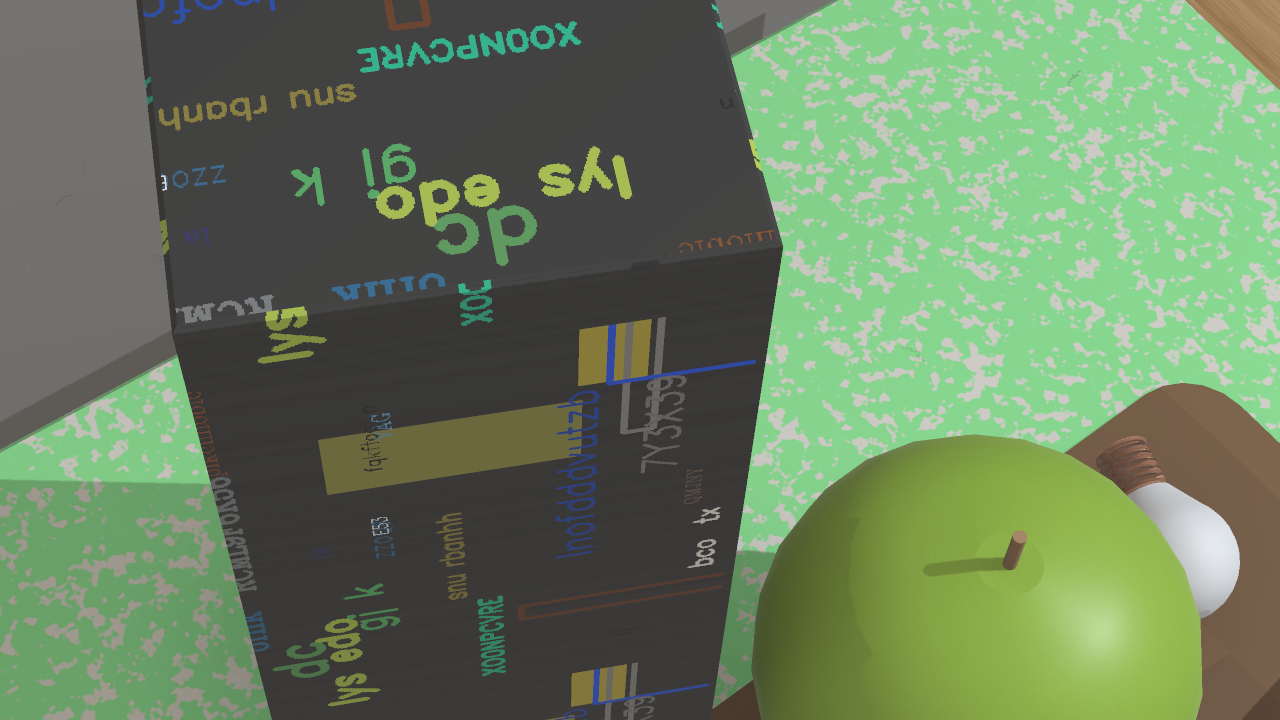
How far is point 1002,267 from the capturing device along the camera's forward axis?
1.726 feet

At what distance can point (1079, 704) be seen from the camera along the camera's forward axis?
393 mm

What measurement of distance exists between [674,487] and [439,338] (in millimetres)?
59

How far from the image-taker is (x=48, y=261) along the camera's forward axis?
54.3 cm

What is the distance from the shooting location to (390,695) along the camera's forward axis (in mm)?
373

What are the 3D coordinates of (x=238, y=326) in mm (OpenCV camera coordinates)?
(-48, -4, 274)

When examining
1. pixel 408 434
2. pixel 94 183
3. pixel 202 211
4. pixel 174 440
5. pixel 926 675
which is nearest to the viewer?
pixel 202 211

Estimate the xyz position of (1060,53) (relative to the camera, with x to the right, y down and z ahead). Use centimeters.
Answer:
(10.2, -7.5, 56.0)

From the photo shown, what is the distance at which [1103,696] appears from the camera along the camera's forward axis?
0.394 meters

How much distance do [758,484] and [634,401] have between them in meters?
0.189

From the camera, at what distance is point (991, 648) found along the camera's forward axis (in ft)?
1.288

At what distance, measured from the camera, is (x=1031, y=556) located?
0.400m

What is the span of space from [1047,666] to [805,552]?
0.050 m

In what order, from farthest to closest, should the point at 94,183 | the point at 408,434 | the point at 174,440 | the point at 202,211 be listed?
the point at 94,183, the point at 174,440, the point at 408,434, the point at 202,211

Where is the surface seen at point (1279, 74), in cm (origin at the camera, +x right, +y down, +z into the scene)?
(38.5, -17.2, 138.3)

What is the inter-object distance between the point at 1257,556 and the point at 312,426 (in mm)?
260

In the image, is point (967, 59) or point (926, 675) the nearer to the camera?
point (926, 675)

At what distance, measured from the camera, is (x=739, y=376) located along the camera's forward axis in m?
0.307

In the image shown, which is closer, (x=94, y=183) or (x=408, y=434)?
(x=408, y=434)

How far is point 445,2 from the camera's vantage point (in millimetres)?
300

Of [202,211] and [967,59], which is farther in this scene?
[967,59]

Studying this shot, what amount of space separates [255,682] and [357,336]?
20.2cm

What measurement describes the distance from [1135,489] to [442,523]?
0.651ft
